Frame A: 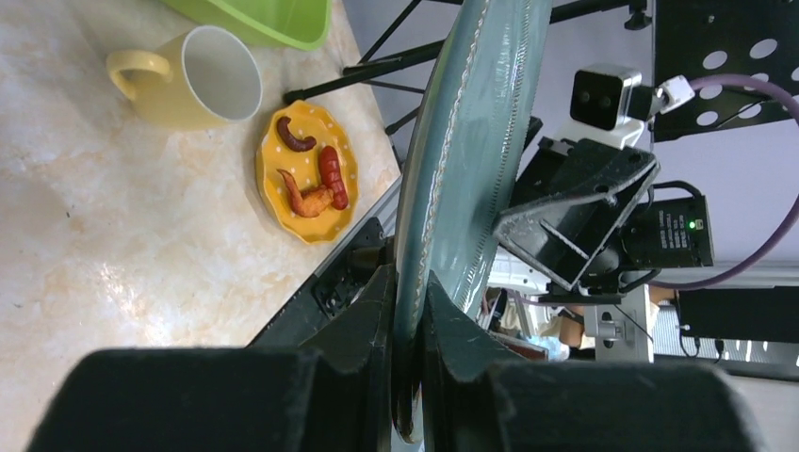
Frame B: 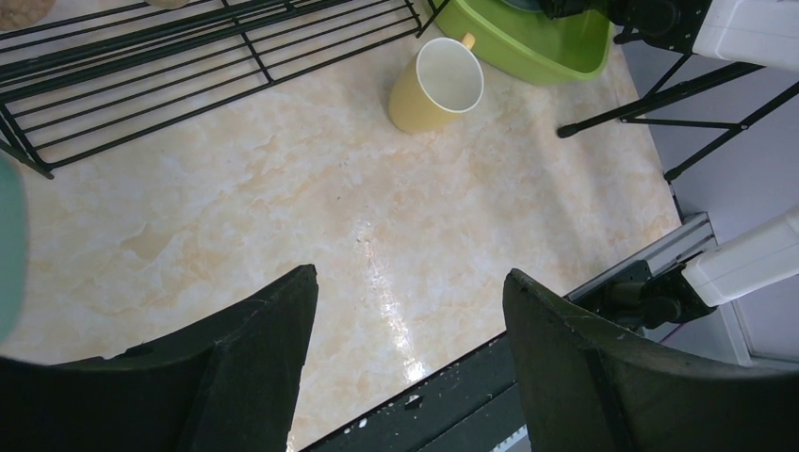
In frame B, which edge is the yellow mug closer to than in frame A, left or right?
right
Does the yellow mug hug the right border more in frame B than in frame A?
yes
